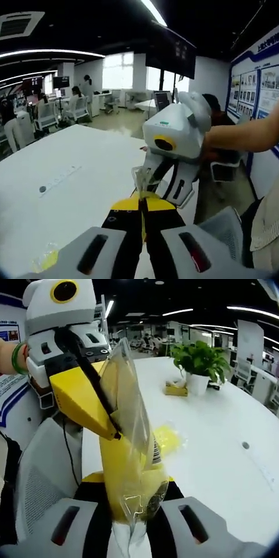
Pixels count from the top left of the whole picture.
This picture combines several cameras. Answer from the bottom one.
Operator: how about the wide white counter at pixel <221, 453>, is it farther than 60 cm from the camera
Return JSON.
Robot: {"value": false}
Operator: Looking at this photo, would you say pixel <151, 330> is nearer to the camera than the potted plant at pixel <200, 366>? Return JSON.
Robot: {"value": false}
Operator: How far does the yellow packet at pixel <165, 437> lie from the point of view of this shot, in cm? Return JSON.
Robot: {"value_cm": 38.5}
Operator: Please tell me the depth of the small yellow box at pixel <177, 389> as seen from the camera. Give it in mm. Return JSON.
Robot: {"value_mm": 657}
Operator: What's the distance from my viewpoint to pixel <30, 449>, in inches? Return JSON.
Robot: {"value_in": 8.6}
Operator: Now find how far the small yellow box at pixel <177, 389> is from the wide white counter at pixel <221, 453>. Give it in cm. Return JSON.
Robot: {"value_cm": 42.4}
